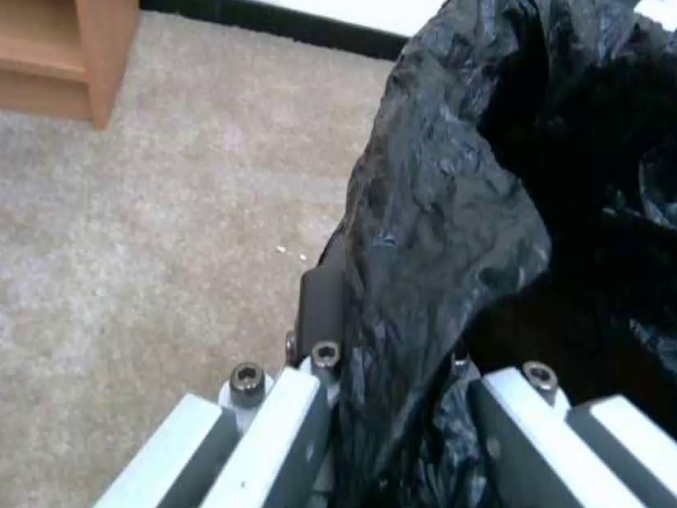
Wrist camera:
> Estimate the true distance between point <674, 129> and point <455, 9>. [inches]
4.5 in
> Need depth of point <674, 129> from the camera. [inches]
6.9 in
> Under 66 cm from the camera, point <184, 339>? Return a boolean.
true
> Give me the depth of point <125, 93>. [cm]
63.1 cm
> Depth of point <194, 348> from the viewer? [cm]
43.1 cm
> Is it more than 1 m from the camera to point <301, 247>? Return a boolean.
false
